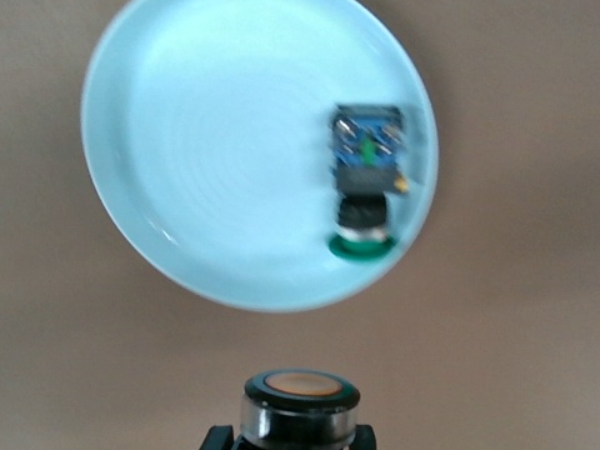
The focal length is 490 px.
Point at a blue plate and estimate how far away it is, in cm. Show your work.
Pixel: (221, 73)
Edge pixels: (83, 137), (436, 137)
Span in pixels = 436 − 83 = 353 px
Actual span ≈ 18.3 cm
Distance = focal length × actual span / span in pixels = 490 × 18.3 / 353 = 25.4 cm
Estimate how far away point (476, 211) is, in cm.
27.9
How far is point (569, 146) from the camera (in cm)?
25.6
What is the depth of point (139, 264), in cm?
31.3
